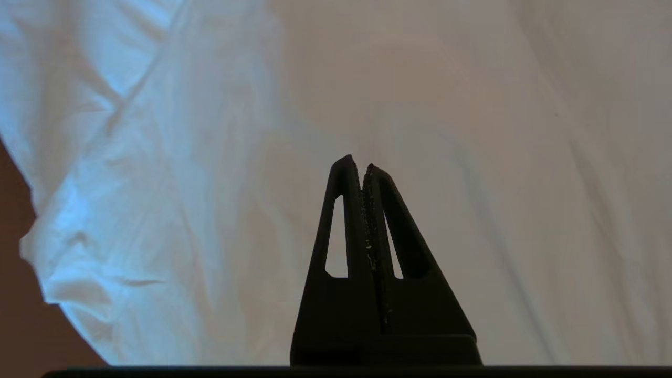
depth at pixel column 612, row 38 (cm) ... 19.5
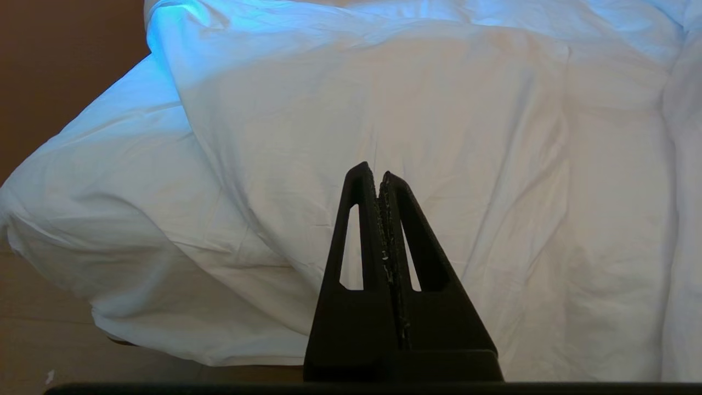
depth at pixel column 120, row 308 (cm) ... 54.8
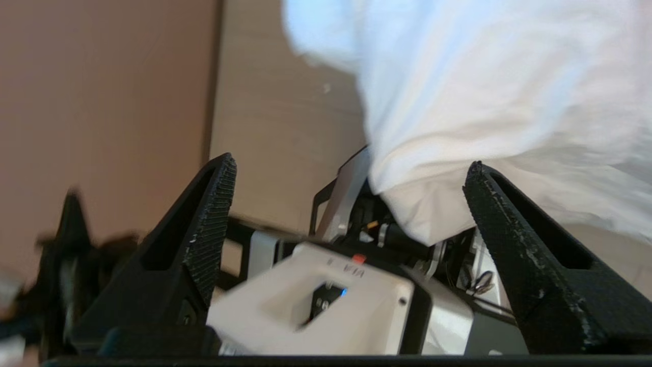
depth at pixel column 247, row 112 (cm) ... 132.8
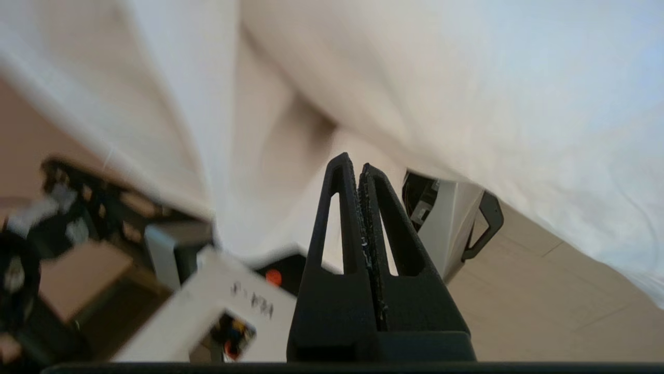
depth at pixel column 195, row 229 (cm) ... 49.3
